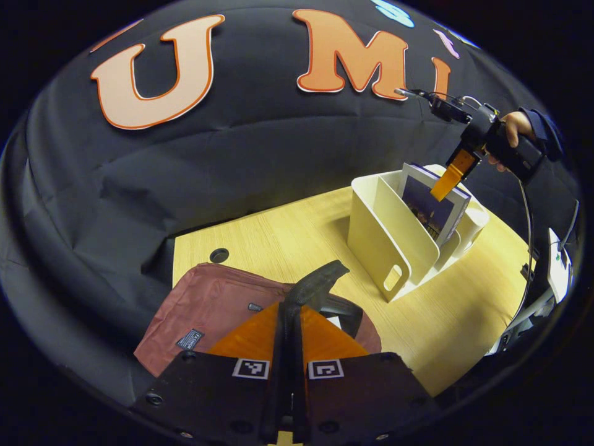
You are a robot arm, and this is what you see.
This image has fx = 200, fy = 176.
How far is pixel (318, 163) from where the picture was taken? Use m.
roughly 0.548 m
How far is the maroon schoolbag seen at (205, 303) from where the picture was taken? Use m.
roughly 0.282 m
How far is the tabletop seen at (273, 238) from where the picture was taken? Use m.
roughly 0.553 m
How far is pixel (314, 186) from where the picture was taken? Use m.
roughly 0.621 m
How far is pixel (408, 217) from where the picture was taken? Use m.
roughly 0.368 m
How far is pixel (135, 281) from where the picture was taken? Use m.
roughly 0.371 m
